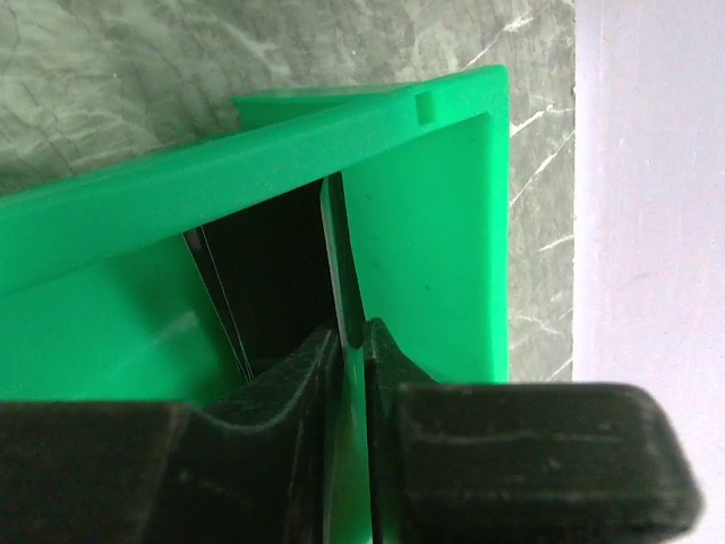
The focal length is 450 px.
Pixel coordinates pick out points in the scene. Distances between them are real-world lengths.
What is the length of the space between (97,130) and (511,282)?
273 mm

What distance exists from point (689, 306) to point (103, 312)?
16.69 inches

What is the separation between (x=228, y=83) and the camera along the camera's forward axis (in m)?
0.144

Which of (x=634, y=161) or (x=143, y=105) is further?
(x=634, y=161)

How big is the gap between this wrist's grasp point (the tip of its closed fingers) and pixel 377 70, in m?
0.108

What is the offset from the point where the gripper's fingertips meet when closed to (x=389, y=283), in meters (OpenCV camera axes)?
(0.010, -0.011, 0.023)

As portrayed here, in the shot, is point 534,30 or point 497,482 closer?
point 497,482

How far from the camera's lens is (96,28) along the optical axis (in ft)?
0.382

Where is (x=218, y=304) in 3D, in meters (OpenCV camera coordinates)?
(-0.050, 0.012, 0.145)

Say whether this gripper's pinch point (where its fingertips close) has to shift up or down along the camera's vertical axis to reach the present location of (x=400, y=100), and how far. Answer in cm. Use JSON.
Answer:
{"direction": "up", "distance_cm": 5.1}

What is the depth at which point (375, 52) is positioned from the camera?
0.185m

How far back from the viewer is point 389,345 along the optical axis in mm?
112

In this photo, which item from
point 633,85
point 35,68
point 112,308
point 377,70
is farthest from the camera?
point 633,85

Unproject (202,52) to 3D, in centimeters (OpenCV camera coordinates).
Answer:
(-5.2, -6.7, 13.6)

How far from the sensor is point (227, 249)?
138 mm

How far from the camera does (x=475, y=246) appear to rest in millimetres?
136

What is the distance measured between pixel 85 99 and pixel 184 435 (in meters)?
0.119

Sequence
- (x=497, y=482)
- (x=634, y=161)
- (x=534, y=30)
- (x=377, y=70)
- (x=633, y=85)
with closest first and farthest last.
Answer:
1. (x=497, y=482)
2. (x=377, y=70)
3. (x=534, y=30)
4. (x=633, y=85)
5. (x=634, y=161)

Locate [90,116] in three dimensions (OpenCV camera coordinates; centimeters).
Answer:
(-7.6, -4.2, 12.0)

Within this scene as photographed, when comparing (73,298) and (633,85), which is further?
(633,85)

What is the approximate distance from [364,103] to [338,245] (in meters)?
0.067

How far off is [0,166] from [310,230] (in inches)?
3.29

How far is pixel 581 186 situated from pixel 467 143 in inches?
11.70

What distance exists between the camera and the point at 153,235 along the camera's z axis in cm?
6.3

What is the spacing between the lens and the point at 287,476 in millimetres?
60

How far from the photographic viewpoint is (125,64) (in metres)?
0.123

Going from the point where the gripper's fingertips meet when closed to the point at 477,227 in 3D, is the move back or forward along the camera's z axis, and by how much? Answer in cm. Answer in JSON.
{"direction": "back", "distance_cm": 1.8}
